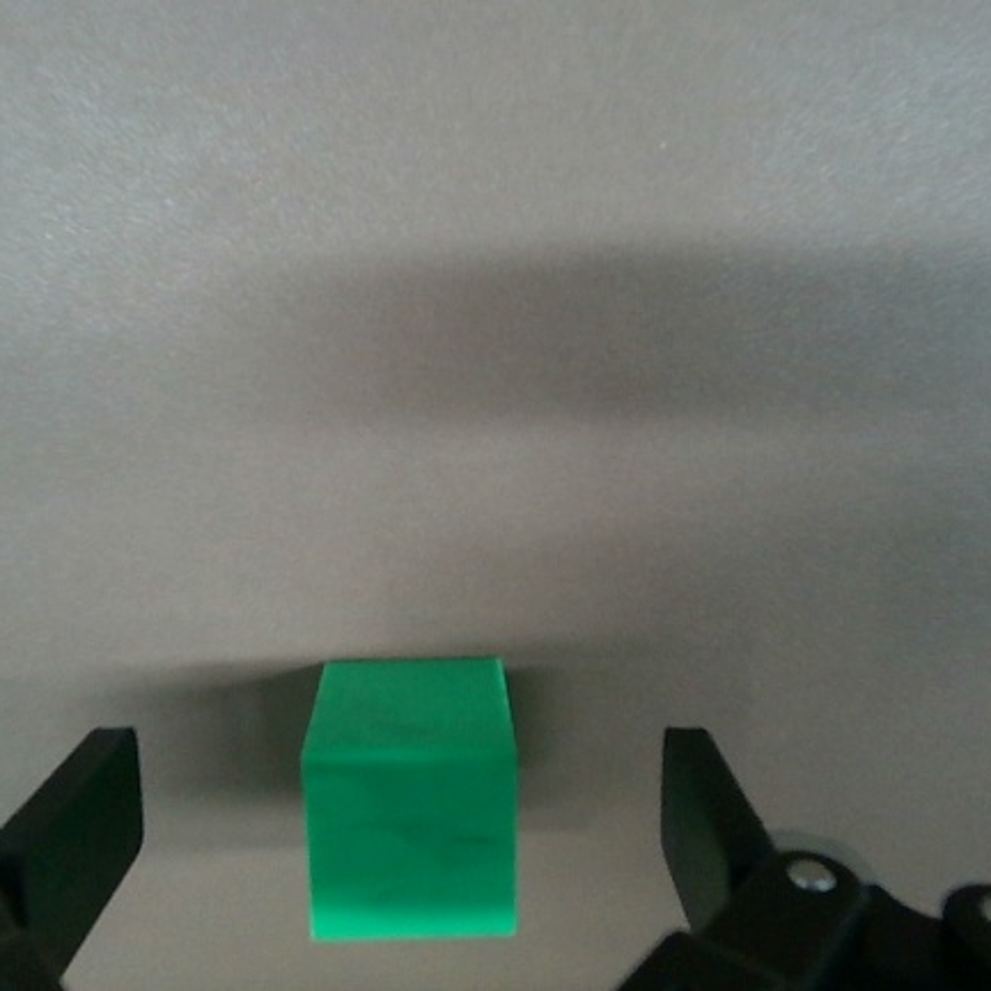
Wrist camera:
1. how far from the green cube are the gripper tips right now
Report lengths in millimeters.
33
